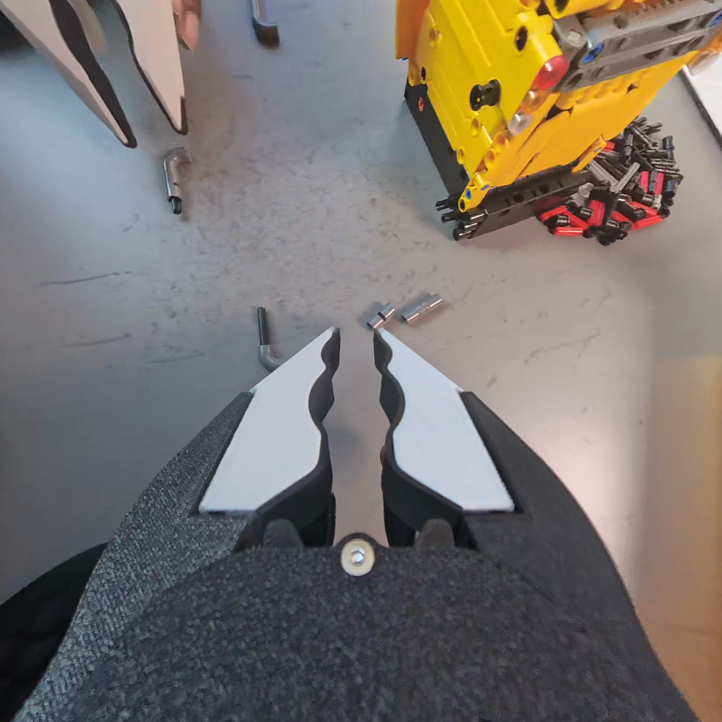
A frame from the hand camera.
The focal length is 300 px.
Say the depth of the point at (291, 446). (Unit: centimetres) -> About 7.6 centimetres.
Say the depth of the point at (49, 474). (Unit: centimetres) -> About 15.4 centimetres.
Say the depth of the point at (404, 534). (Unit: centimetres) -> About 15.7 centimetres.
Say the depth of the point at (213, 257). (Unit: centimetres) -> About 17.5 centimetres.
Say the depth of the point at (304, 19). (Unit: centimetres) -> About 20.0 centimetres.
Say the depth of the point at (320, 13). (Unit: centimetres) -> About 20.1 centimetres.
